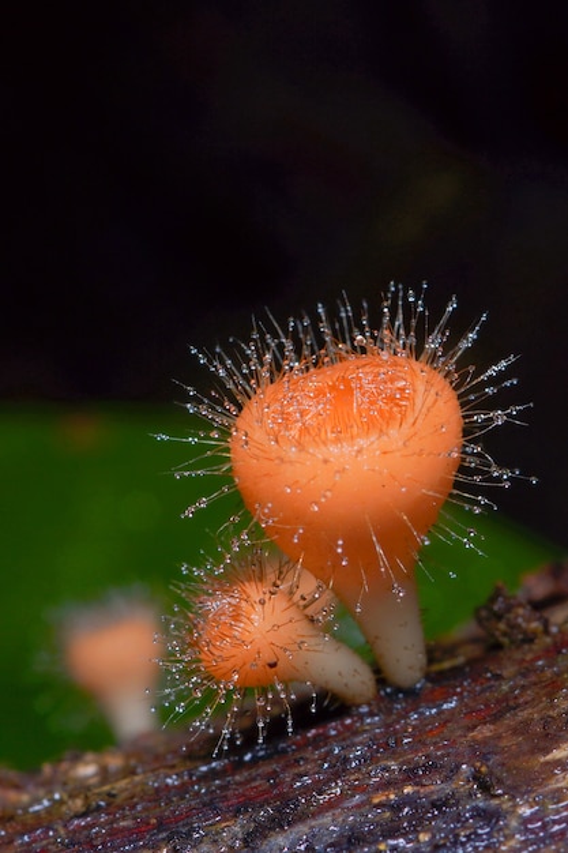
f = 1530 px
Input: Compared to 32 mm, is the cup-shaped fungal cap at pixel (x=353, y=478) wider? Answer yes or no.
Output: no
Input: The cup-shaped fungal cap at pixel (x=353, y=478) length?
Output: roughly 20 mm
